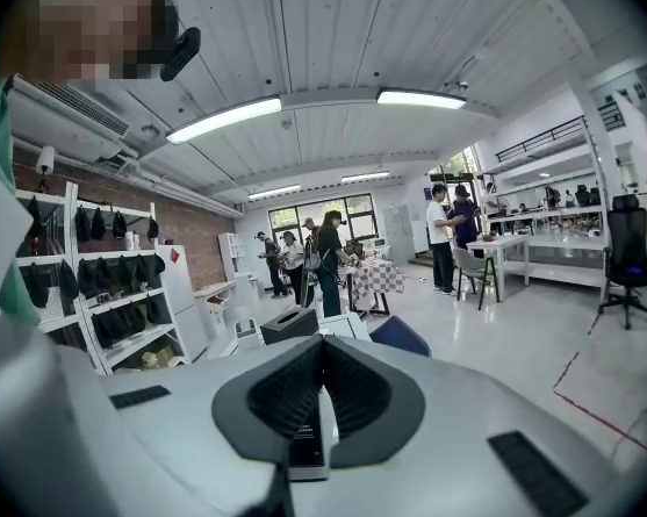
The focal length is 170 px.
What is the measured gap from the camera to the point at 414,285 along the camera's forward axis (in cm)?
327.4

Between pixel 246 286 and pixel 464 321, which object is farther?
pixel 246 286

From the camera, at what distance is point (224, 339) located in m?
2.401

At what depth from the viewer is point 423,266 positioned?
4402 millimetres

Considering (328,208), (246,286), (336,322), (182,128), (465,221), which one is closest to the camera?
(336,322)

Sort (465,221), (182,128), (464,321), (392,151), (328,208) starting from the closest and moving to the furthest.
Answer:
(182,128), (464,321), (465,221), (392,151), (328,208)

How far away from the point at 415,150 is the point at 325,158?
6.967 ft

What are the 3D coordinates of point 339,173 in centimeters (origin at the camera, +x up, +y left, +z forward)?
(222.8, -42.5, 430.6)

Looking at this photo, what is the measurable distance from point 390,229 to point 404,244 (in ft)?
2.246

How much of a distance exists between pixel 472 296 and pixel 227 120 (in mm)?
3809

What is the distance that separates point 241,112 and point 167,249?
5.829 feet

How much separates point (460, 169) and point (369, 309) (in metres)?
6.282

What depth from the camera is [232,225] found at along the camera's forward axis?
5043mm

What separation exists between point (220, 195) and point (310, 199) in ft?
7.910

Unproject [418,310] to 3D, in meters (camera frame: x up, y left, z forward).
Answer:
(-0.754, -1.355, 2.273)

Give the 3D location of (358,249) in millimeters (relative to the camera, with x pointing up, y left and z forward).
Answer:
(240, -905, 4483)

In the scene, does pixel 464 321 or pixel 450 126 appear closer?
pixel 464 321

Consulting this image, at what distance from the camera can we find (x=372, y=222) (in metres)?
4.985

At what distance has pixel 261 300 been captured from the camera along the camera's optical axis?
172.69 inches

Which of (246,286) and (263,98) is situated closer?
(263,98)

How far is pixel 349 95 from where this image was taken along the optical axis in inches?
60.03

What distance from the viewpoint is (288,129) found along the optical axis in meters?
2.225

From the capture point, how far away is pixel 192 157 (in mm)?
2200
